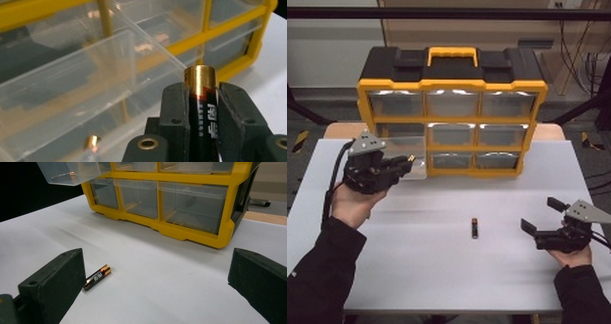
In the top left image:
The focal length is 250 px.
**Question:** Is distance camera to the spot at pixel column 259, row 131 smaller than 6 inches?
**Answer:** yep

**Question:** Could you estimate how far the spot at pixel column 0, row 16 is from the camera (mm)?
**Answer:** 167 millimeters

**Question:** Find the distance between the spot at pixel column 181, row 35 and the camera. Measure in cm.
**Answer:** 28.7 centimeters

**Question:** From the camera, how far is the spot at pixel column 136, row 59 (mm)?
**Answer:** 206 millimeters

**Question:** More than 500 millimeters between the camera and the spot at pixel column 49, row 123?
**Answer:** nope

